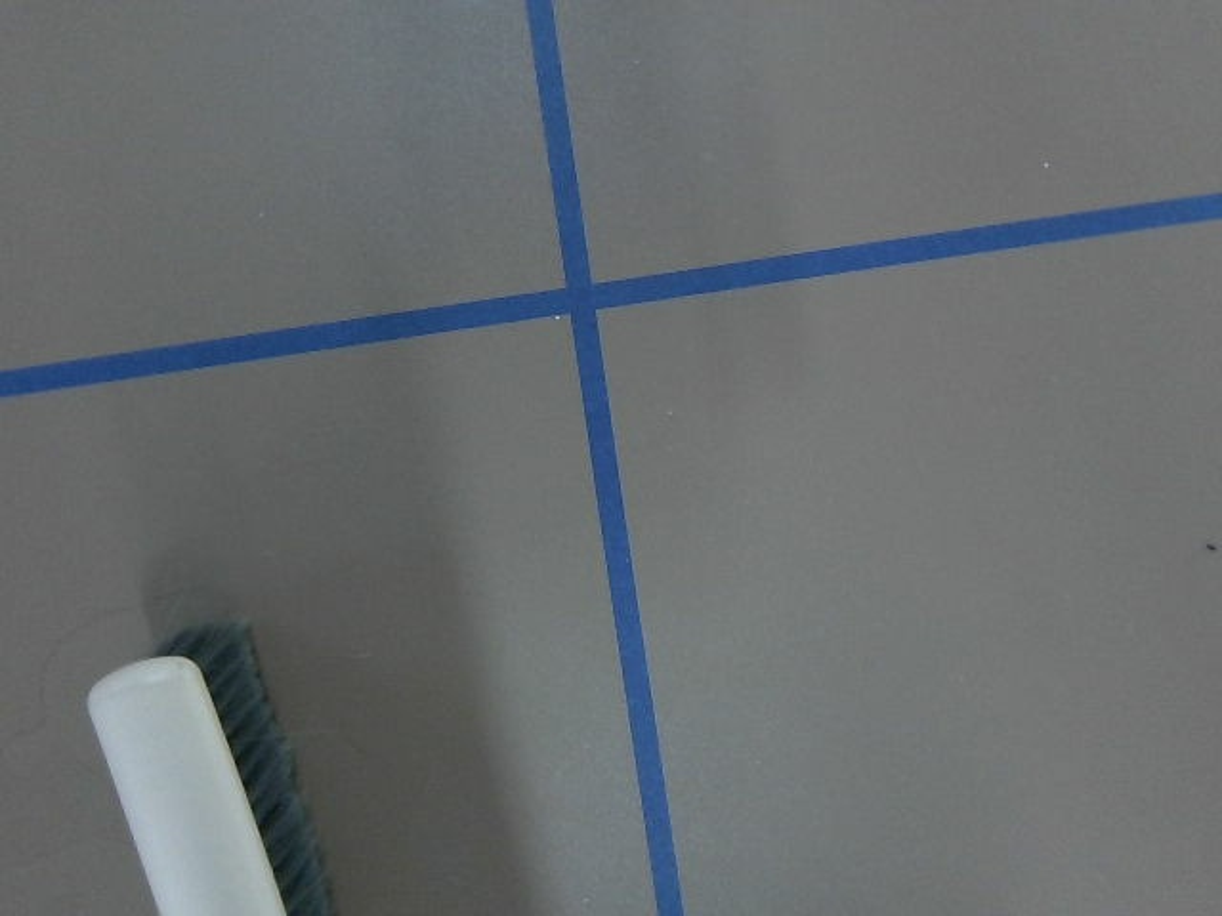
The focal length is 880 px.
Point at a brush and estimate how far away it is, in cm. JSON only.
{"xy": [197, 752], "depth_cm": 28.6}
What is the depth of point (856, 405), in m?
0.342
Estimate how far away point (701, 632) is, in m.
0.344
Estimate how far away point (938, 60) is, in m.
0.339
